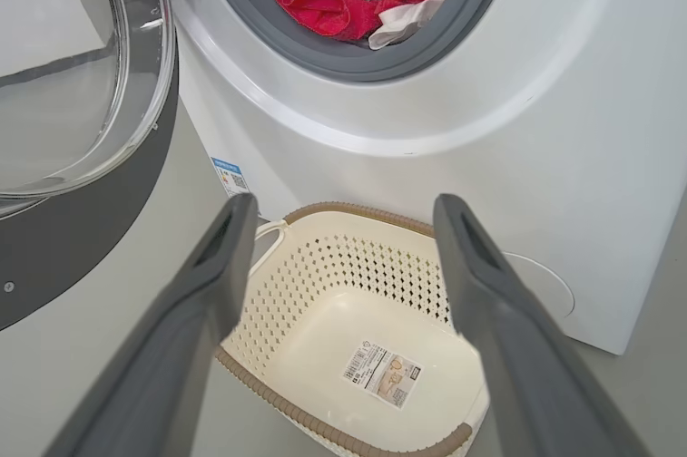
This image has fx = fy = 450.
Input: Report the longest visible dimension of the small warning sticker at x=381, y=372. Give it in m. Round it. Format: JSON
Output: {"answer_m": 0.08}
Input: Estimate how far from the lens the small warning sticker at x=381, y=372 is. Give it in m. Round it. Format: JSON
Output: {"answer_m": 0.54}
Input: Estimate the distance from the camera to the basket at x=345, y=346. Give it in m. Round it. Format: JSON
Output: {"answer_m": 0.57}
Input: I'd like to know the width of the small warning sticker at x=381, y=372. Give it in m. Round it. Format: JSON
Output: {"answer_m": 0.05}
